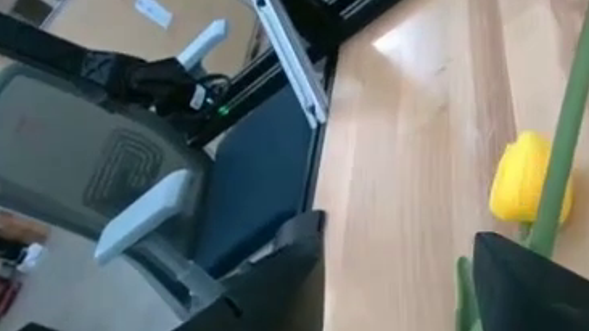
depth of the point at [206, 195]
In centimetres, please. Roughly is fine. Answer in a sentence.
In this image, the depth of the point at [206, 195] is roughly 144 cm.

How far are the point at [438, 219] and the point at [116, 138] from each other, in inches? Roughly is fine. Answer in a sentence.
In the real scene, the point at [438, 219] and the point at [116, 138] are separated by 49 in, point to point.

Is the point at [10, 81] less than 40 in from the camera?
no

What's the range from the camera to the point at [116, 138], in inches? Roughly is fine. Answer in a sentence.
Looking through the camera, the point at [116, 138] is about 56 in away.

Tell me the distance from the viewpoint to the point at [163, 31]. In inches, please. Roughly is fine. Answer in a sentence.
From the viewpoint of this photo, the point at [163, 31] is 118 in away.

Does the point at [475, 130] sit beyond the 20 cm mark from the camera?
yes

